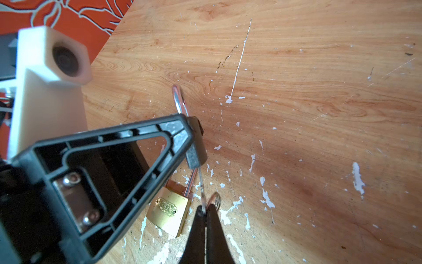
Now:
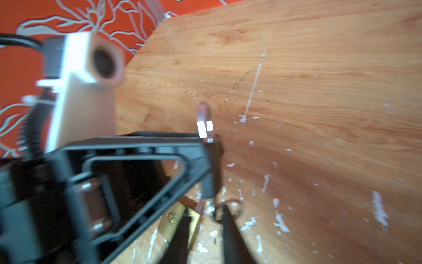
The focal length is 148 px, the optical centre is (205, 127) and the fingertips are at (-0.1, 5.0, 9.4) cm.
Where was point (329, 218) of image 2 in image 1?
[312, 190]
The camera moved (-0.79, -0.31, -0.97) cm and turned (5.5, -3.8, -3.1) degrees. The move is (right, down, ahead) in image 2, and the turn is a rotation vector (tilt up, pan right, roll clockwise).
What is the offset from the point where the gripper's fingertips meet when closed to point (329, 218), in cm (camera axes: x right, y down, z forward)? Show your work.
Match in image 1: (312, 190)
Lens distortion: small
Without the rotation = (312, 190) rotated by (-5.5, 3.8, 3.1) degrees = (329, 218)
Parallax in x = 329 - 329 = 0 px, too small to triangulate
Depth by eye ~ 15.4 cm
Right of the camera ~ 12.9 cm
Down from the camera ~ 8.9 cm
Offset = (right, down, depth) - fingertips = (12.9, 8.9, 15.4) - (-0.1, 5.0, 9.4) = (13.0, 3.9, 6.0) cm
Is that point where the fingertips would close? no
